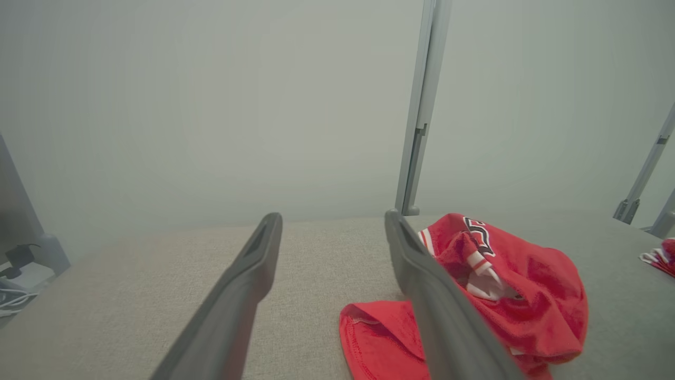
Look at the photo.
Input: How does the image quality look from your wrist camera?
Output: The view looks hazy and low in contrast, with soft, even lighting.
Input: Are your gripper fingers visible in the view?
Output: Yes, both of your gripper fingers are in view.
Input: Along the viewing direction, how far away is the garment @ (505,285)?
Output: About 22.9 cm.
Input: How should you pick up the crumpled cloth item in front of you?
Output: Pinch a raised fold and lift gently.
